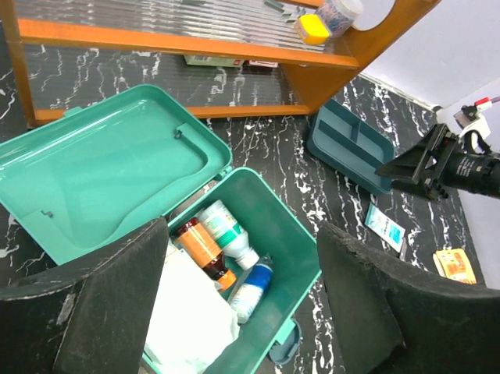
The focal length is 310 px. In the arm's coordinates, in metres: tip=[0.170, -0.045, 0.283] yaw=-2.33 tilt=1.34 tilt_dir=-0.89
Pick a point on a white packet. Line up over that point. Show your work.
White packet: at (191, 319)
Where the gripper would land: (137, 288)
Offset right in the image ≈ 0.041 m
Offset up in the image ≈ -0.036 m
Image right, in the arm's axes = (cos(yaw), sin(yaw)) = (cos(-2.33), sin(-2.33)) = (-0.688, -0.725)
Image up, in the arm's axes = (-sin(yaw), cos(yaw)) = (0.725, -0.688)
Move = offset right · image right + offset up · image up = 0.041 · (-0.688, -0.725) + (-0.036) · (0.725, -0.688) = (-0.054, -0.005) m
New position = tip + move = (0.170, -0.045) + (-0.054, -0.005) = (0.116, -0.050) m
Distance to move = √((-0.054)² + (-0.005)²) = 0.054 m
Lined up to begin with (within 0.02 m)? 0.054 ≥ 0.02, so no
